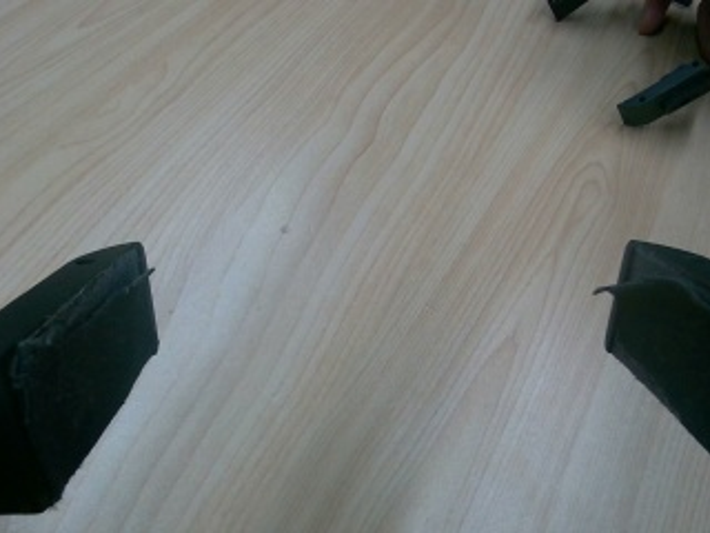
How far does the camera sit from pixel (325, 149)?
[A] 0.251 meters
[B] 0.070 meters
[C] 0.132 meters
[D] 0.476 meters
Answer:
A
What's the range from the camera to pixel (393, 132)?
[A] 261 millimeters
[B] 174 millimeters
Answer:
A
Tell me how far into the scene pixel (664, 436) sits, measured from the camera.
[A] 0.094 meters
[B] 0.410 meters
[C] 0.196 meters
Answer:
C
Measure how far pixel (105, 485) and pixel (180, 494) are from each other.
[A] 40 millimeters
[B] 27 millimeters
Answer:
B
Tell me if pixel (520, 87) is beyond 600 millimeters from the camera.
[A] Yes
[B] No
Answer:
B
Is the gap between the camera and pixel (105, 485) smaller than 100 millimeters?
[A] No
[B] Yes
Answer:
A
